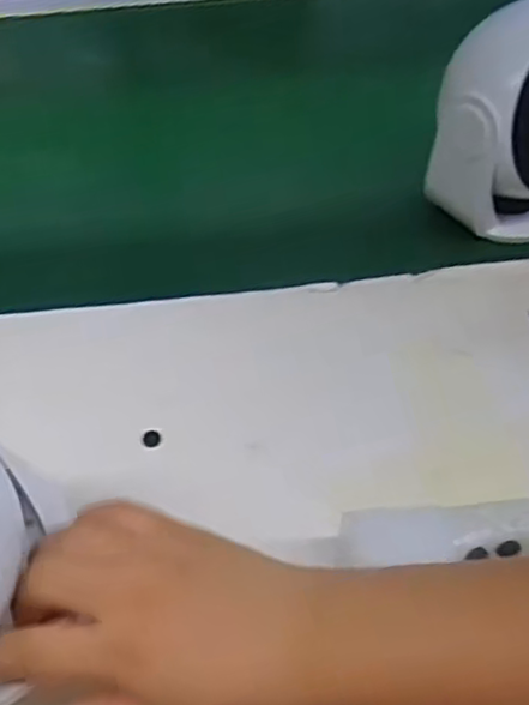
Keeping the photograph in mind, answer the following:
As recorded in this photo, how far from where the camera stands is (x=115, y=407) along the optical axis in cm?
41.9

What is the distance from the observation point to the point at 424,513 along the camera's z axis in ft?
1.158

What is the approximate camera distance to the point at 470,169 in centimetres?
49.2

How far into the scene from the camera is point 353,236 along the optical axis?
1.084 m

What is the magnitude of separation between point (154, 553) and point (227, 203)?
897mm

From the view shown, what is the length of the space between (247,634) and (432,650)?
0.066 m

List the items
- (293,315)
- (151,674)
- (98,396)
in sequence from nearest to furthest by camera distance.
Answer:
(151,674) → (98,396) → (293,315)

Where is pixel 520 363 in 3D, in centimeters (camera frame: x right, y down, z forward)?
(14.0, 1.0, 46.5)

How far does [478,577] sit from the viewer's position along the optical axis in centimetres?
28.9

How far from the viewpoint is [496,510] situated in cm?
35.1

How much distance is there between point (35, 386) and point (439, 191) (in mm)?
275

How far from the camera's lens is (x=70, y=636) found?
270 millimetres

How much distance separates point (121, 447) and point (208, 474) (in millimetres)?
48

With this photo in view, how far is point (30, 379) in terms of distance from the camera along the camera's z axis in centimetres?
42.0

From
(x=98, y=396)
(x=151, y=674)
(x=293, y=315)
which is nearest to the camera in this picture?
(x=151, y=674)

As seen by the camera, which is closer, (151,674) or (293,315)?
(151,674)

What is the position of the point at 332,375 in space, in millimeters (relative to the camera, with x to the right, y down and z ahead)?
(36, 16, 452)

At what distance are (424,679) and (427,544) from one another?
77 mm

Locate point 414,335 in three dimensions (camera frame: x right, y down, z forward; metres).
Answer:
(0.084, -0.007, 0.474)

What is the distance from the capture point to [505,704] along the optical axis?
0.899 ft

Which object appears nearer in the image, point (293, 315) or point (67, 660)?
point (67, 660)

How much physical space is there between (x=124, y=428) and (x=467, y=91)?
270 mm

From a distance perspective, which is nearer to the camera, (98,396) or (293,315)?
(98,396)
